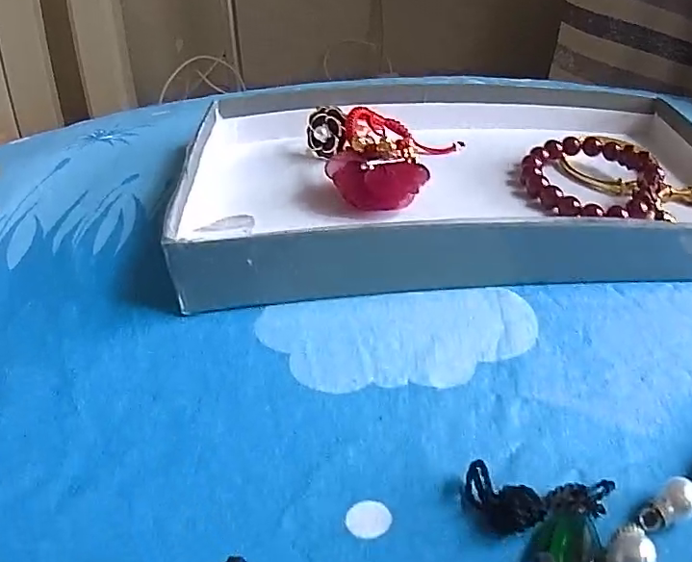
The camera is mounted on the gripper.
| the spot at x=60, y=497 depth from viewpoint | 161 millimetres |
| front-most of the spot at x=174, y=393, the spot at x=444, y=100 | the spot at x=174, y=393 |
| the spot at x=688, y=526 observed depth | 140 millimetres |
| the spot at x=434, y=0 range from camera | 868 millimetres |
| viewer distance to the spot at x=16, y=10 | 748 millimetres |
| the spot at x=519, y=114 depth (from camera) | 358 millimetres |
